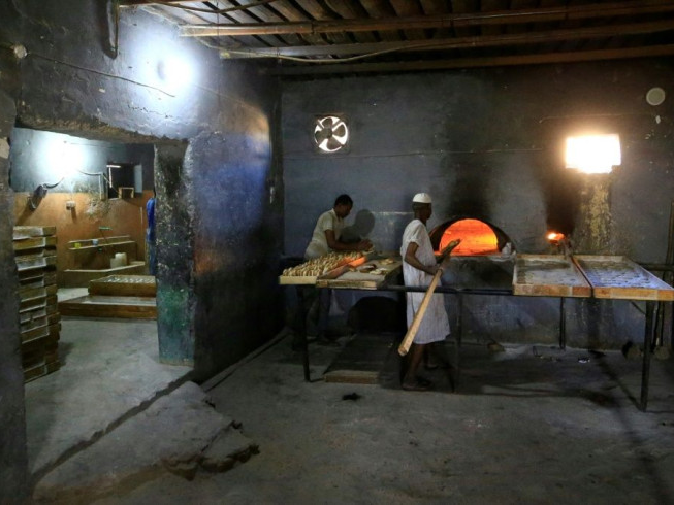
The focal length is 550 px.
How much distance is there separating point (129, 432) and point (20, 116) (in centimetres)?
271

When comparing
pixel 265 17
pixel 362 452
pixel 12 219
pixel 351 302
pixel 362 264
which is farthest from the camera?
pixel 351 302

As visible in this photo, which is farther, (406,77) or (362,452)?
(406,77)

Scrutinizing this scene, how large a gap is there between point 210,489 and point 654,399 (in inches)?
184

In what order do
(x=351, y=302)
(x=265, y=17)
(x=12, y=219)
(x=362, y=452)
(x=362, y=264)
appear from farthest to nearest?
1. (x=351, y=302)
2. (x=362, y=264)
3. (x=265, y=17)
4. (x=362, y=452)
5. (x=12, y=219)

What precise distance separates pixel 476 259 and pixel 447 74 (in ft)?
9.04

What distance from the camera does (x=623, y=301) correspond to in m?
7.78

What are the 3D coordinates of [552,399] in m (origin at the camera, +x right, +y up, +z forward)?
(2.32, -1.58, 5.95)

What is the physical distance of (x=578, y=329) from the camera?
25.9 ft

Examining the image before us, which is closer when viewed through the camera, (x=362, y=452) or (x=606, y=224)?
(x=362, y=452)

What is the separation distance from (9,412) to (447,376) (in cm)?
469

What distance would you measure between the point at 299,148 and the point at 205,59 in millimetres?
2612

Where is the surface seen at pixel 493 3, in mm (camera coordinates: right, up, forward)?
(1545, 2456, 5447)

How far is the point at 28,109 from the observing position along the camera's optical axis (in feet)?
12.7

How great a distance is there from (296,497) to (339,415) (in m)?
1.57

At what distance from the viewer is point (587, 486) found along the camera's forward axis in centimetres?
418

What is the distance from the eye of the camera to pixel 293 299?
8950mm

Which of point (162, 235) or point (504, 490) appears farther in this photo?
point (162, 235)

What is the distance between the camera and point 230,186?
6.99 m

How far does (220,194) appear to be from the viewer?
6721 mm

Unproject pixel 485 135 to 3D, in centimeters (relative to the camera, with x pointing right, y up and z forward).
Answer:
(217, 171, 808)

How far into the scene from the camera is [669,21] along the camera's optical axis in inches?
225

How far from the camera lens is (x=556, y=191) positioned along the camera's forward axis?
789 centimetres
